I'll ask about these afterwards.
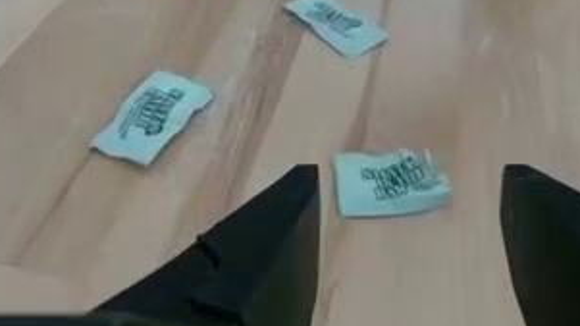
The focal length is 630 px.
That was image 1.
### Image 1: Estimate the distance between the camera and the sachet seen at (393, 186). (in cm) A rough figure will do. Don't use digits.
Twenty-nine centimetres.

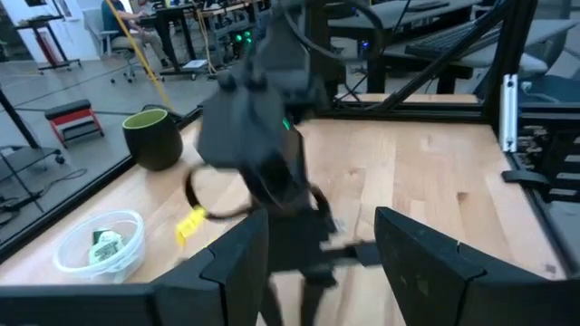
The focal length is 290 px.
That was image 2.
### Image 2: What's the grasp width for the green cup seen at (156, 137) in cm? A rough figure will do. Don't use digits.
Ten centimetres.

